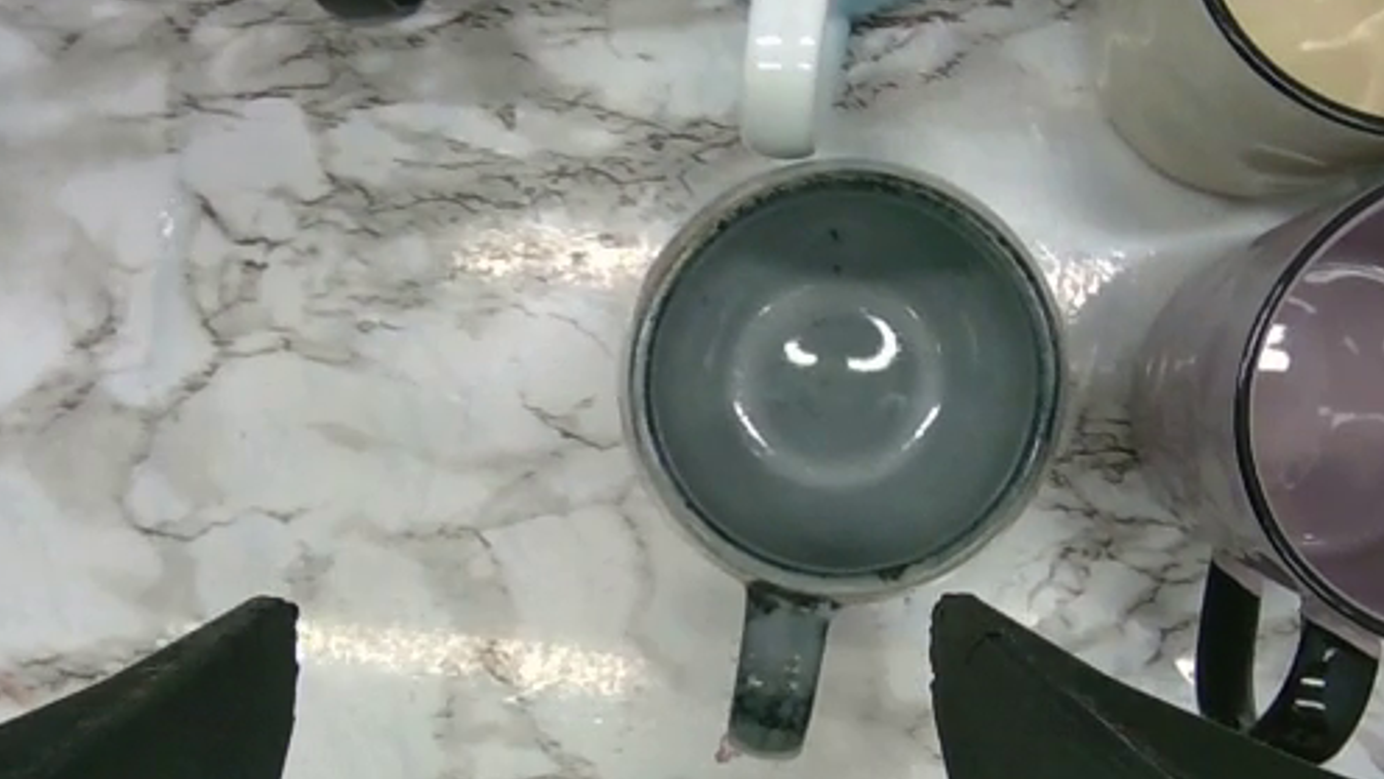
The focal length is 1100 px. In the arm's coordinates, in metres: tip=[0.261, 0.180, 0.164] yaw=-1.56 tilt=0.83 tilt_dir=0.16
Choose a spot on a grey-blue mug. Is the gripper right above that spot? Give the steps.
Grey-blue mug: at (849, 383)
Going straight down, the gripper lands at: (721, 525)
Gap right in the image ≈ 0.033 m
Gap up in the image ≈ 0.038 m
Image right, in the arm's axes = (cos(yaw), sin(yaw)) = (cos(-1.56), sin(-1.56)) = (0.011, -1.000)
Image up, in the arm's axes = (-sin(yaw), cos(yaw)) = (1.000, 0.011)
Move = gap right × image right + gap up × image up = 0.033 × (0.011, -1.000) + 0.038 × (1.000, 0.011) = (0.038, -0.033) m
Goal = tip + move = (0.261, 0.180) + (0.038, -0.033) = (0.299, 0.147) m
Length of the move = √(0.038² + (-0.033)²) = 0.050 m
Lined up (within 0.02 m)? 0.050 ≥ 0.02, so no
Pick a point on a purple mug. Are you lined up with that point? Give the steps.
Purple mug: at (1337, 383)
Going straight down, the gripper lands at: (721, 525)
Gap right in the image ≈ 0.154 m
Gap up in the image ≈ 0.036 m
Image right, in the arm's axes = (cos(yaw), sin(yaw)) = (cos(-1.56), sin(-1.56)) = (0.011, -1.000)
Image up, in the arm's axes = (-sin(yaw), cos(yaw)) = (1.000, 0.011)
Move = gap right × image right + gap up × image up = 0.154 × (0.011, -1.000) + 0.036 × (1.000, 0.011) = (0.038, -0.154) m
Goal = tip + move = (0.261, 0.180) + (0.038, -0.154) = (0.299, 0.026) m
Length of the move = √(0.038² + (-0.154)²) = 0.159 m
Lined up (within 0.02 m)? 0.159 ≥ 0.02, so no
